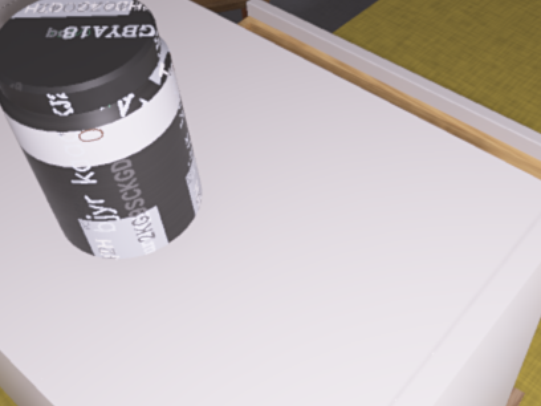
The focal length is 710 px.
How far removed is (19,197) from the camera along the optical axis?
402mm

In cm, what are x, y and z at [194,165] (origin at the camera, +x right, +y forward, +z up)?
(-3.9, 36.3, 1.9)

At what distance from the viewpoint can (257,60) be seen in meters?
0.46

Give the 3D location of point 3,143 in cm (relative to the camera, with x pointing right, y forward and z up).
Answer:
(-16.0, 43.1, 3.6)

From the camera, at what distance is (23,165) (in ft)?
1.37

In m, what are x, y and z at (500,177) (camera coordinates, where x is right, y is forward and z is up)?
(0.126, 0.383, 0.014)

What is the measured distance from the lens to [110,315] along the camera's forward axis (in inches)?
13.72

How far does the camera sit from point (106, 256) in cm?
36.1

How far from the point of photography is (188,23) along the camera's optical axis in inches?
19.46

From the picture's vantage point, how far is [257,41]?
1.559 feet

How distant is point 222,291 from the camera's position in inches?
13.84

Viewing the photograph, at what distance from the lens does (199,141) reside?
16.50 inches
